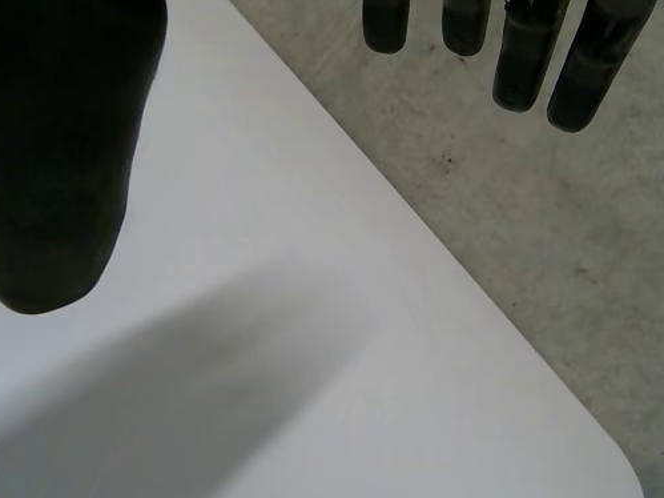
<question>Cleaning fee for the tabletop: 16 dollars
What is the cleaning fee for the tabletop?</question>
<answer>16 dollars</answer>
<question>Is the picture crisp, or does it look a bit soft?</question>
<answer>A bit soft and grainy.</answer>
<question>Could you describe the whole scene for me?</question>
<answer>A plain white surface with a rounded corner fills much of the view, with a blurry shadow falling across it. Beyond its diagonal edge is a mottled grey floor. Dark finger-like shapes, probably parts of the gripper, reach in from the top and left.</answer>
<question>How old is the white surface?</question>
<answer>I can't tell its age from a photo.</answer>
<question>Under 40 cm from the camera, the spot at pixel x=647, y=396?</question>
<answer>no</answer>
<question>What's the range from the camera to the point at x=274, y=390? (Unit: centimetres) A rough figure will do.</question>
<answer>34 cm</answer>
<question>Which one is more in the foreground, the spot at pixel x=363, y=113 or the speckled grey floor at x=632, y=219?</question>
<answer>the speckled grey floor at x=632, y=219</answer>
